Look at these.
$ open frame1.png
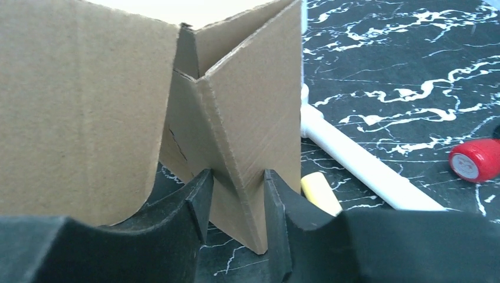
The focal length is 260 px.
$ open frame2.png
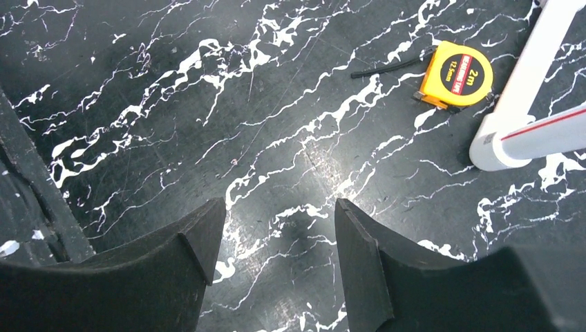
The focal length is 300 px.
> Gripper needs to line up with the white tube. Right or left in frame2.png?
right
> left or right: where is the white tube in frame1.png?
right
